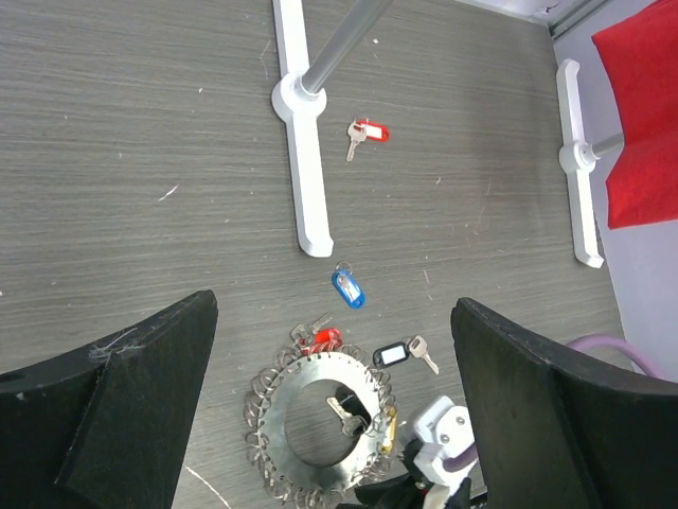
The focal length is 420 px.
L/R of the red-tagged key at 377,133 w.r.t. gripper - Right
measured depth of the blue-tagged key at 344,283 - 46.4 centimeters
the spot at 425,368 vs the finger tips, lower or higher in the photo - Lower
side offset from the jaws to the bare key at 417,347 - Right 9.5 centimeters
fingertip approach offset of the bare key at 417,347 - 14.8 centimeters
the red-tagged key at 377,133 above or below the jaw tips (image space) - Above
